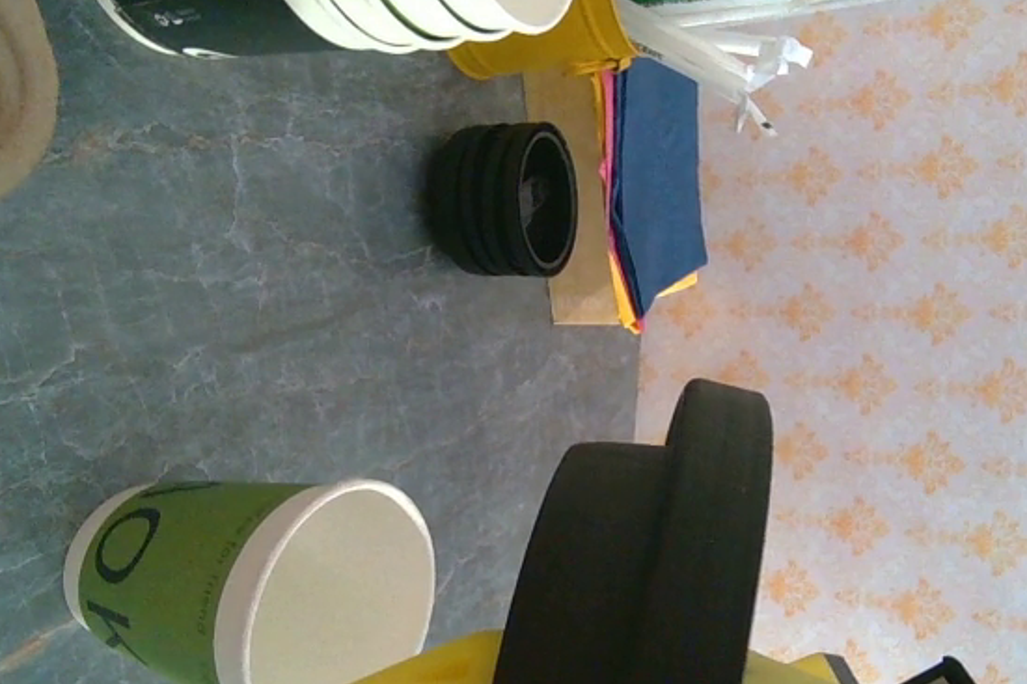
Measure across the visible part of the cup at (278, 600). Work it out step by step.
Physical size ≈ 12.9 cm
Edge pixels: (68, 605), (433, 598)
Size in the image = sqrt((433 - 68)^2 + (605 - 598)^2) = 365 px
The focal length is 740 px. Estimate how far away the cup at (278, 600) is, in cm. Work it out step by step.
Distance from the camera = focal length * physical size / size in the image = 740 * 12.9 / 365 = 26.2 cm
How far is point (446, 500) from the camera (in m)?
0.47
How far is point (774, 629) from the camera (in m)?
0.76
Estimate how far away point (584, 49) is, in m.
0.42
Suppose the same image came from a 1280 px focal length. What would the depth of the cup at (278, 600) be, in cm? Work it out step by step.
Distance from the camera = focal length * physical size / size in the image = 1280 * 12.9 / 365 = 45.2 cm
